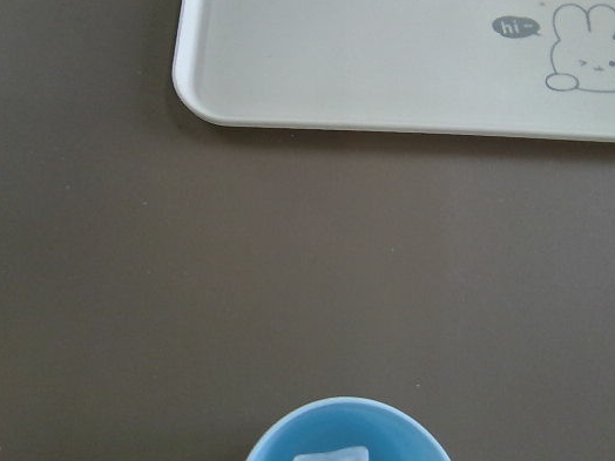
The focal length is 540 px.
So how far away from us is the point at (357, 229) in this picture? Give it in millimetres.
293
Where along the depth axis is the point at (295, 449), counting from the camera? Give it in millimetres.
222
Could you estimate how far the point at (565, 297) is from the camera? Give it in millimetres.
284
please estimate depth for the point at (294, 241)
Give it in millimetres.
291
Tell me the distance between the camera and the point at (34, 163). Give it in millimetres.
302
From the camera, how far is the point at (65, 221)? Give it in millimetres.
292
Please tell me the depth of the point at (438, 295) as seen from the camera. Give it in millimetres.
284
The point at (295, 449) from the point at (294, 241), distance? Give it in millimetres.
108
